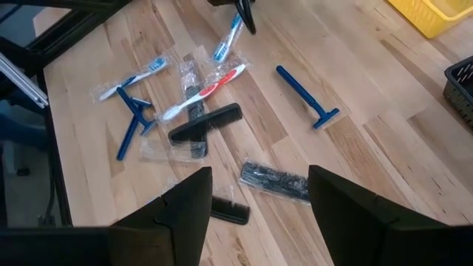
1. If the gripper moved sideways into the black comb located at (189, 131), which side of the gripper, right or left, would lead into the contact, as the camera sees it?
Left.
2. If the robot kept only the right half of the image, would the part of the black bin located at (459, 73) still be visible?
Yes.
3. Pushing the black bin located at (459, 73) from its left side in the image, would it travel toward the edge or the middle of the photo?
The edge.
